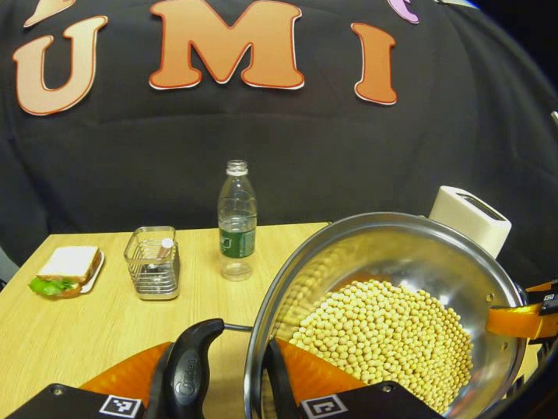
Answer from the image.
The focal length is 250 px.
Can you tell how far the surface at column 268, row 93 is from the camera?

around 54.7 centimetres

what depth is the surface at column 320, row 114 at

around 60.0 centimetres

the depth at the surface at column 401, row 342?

around 18.1 centimetres

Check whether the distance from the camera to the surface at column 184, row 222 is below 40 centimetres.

no

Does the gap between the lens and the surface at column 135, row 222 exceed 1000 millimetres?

no

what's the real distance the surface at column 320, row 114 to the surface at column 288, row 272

around 55.7 centimetres

